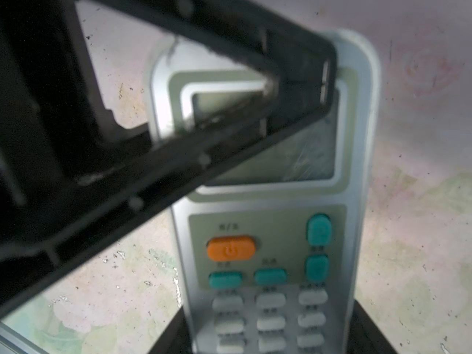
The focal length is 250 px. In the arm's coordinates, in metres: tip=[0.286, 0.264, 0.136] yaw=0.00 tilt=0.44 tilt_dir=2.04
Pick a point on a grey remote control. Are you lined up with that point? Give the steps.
Grey remote control: pixel (267, 232)
Going straight down, the gripper lands at: (264, 314)
Offset right in the picture ≈ 0.005 m
Offset up in the picture ≈ 0.036 m
Picture right, in the arm's axes = (cos(yaw), sin(yaw)) = (cos(0.00), sin(0.00)) = (1.000, 0.000)
Picture up, in the arm's axes = (-sin(yaw), cos(yaw)) = (0.000, 1.000)
Move = offset right * picture right + offset up * picture up = 0.005 * (1.000, 0.000) + 0.036 * (0.000, 1.000) = (0.005, 0.036) m
Goal = tip + move = (0.286, 0.264) + (0.005, 0.036) = (0.291, 0.300) m
Distance to move = sqrt(0.005^2 + 0.036^2) = 0.036 m
Lined up (within 0.02 m)? 0.036 >= 0.02, so no
